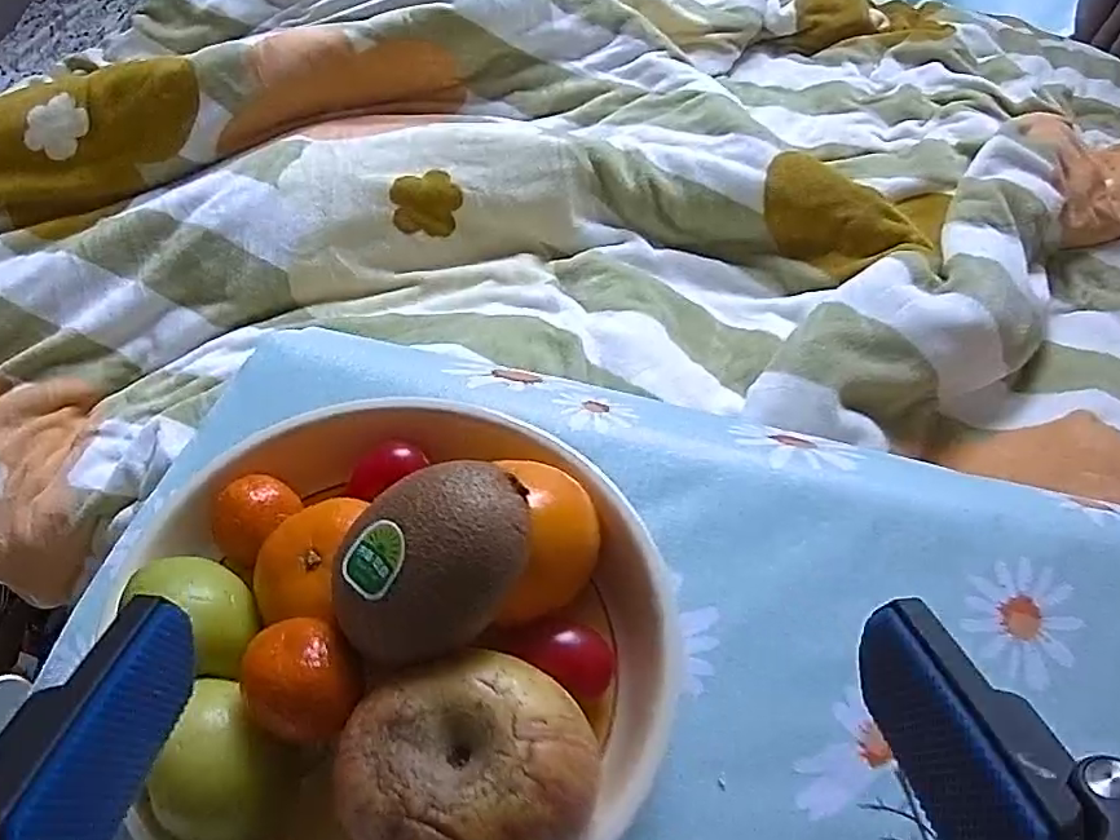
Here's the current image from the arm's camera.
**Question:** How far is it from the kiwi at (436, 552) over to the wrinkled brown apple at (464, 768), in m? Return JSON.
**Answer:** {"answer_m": 0.057}

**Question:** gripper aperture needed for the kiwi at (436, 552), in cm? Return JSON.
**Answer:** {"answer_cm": 4.5}

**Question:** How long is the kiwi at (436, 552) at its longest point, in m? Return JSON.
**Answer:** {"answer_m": 0.063}

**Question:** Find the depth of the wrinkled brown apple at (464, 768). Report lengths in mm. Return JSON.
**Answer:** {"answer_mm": 185}

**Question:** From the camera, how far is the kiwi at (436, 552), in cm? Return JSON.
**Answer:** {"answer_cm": 20.3}

